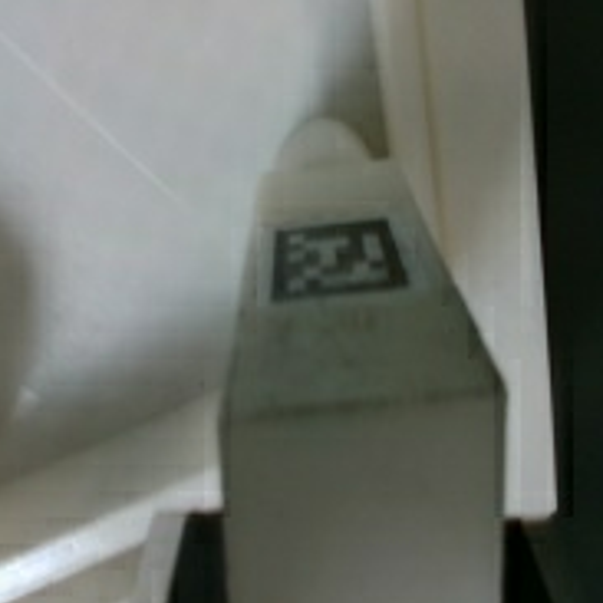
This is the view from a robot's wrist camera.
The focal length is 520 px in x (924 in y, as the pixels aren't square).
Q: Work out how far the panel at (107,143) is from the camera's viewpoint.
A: 0.136 meters
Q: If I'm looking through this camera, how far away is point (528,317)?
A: 0.120 meters
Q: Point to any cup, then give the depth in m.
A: not found
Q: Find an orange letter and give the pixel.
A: orange letter not visible
